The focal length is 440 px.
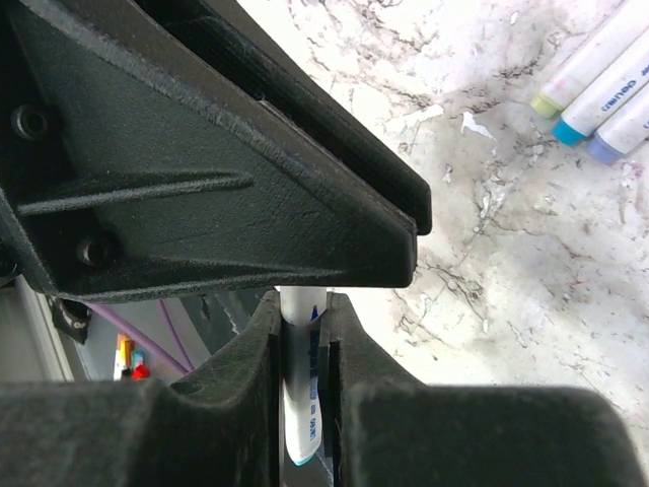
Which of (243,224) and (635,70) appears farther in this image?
(635,70)

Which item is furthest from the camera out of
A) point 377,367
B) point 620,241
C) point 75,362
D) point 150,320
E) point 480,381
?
point 75,362

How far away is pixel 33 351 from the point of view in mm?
2212

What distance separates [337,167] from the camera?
8.1 cm

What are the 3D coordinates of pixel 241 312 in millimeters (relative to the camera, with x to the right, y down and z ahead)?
(-69, 58, 369)

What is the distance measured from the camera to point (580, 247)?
6.71 inches

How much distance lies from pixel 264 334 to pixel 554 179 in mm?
137

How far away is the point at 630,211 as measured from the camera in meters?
0.16

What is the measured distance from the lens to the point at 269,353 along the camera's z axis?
9.5cm

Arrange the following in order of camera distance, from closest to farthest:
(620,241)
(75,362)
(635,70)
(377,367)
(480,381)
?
1. (377,367)
2. (635,70)
3. (620,241)
4. (480,381)
5. (75,362)

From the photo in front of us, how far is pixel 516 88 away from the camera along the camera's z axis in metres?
0.18

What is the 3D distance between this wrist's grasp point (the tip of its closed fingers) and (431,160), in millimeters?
108

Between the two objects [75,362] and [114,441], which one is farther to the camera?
[75,362]

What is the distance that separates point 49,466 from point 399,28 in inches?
9.23

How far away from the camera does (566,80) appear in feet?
0.51

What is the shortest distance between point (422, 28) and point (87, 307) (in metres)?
0.71

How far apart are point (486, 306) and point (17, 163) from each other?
0.607ft

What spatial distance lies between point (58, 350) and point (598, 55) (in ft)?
8.30

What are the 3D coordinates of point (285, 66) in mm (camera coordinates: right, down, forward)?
(-8, -38, 94)

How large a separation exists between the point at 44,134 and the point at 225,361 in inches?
2.33

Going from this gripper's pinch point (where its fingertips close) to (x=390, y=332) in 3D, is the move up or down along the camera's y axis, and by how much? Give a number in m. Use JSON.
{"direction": "down", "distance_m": 0.031}

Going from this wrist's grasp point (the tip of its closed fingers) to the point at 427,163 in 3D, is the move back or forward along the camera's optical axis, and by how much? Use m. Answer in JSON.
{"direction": "forward", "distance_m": 0.069}

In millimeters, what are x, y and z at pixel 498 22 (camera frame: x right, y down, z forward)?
(74, -93, 184)

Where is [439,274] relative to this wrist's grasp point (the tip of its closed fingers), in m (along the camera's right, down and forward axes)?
(0.063, -0.004, 0.072)

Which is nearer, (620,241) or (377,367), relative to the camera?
(377,367)

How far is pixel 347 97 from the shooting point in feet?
0.83

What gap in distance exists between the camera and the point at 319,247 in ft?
0.29
